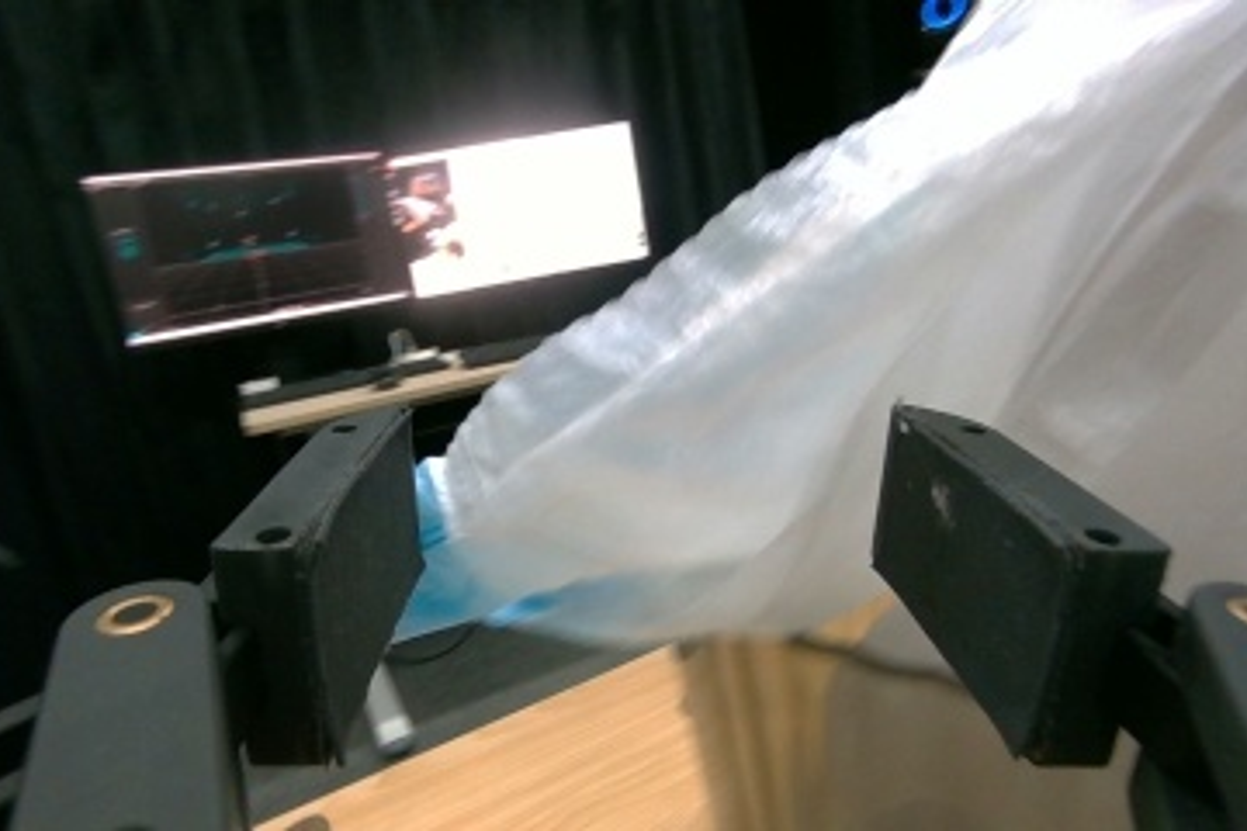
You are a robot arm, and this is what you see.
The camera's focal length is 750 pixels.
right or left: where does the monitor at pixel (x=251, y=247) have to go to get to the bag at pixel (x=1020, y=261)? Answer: Right
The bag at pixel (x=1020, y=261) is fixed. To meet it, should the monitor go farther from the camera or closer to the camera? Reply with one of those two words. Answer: Closer
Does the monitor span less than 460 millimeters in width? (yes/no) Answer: Yes
